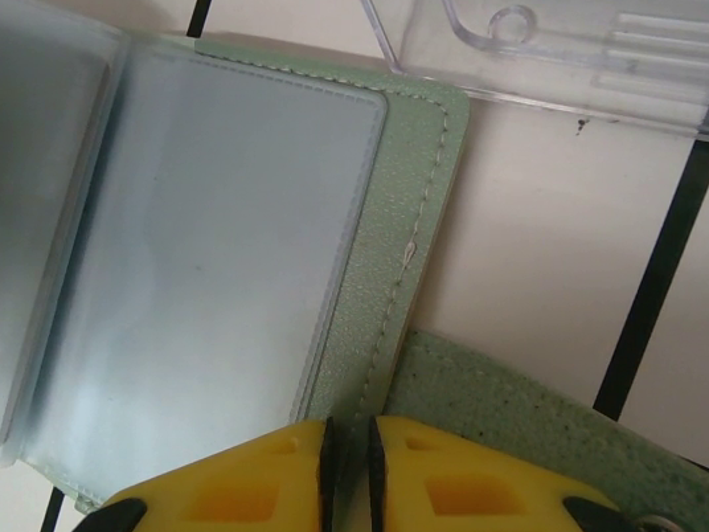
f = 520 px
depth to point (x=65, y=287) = 4.4 inches
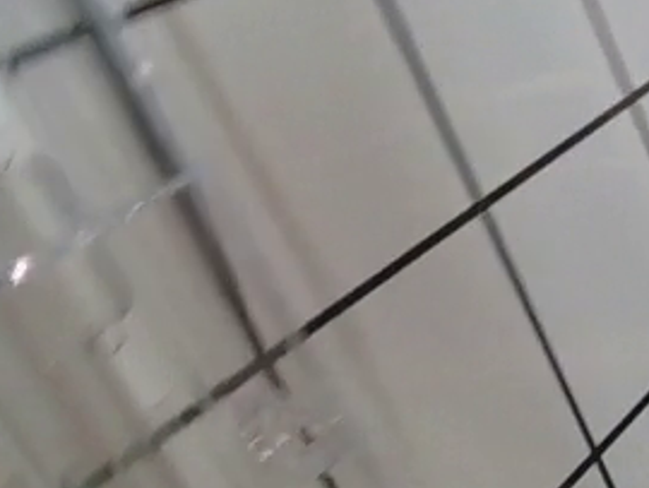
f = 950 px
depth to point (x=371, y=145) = 11.7 inches
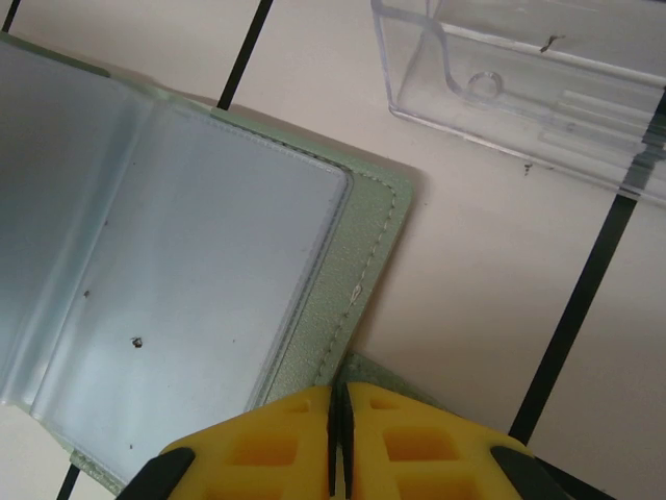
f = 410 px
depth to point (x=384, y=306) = 3.7 inches
